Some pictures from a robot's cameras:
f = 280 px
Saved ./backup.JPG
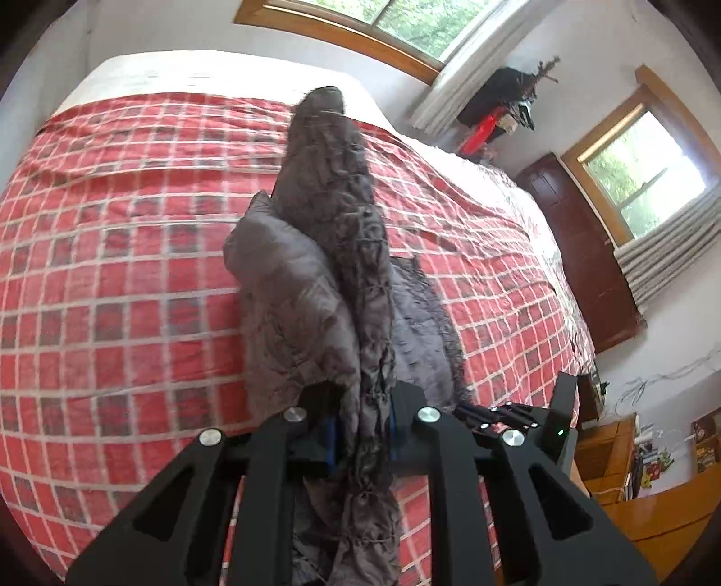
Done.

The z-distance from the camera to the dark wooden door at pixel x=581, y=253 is 178cm.
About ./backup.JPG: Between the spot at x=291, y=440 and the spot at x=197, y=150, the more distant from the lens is the spot at x=197, y=150.
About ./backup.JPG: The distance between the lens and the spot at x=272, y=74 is 57cm.
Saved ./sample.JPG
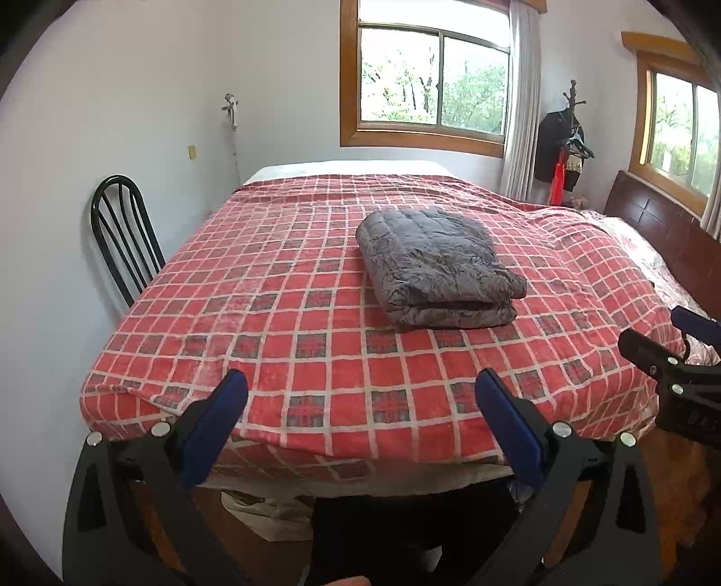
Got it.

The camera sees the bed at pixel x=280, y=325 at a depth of 39cm.
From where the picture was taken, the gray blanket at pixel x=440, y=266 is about 35cm away.
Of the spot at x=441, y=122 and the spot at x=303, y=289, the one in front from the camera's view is the spot at x=303, y=289.
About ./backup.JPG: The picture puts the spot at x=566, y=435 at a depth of 19cm.
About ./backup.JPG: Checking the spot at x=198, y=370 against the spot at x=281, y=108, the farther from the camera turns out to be the spot at x=281, y=108.
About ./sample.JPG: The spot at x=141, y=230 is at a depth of 92cm.
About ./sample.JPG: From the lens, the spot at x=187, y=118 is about 121cm away.
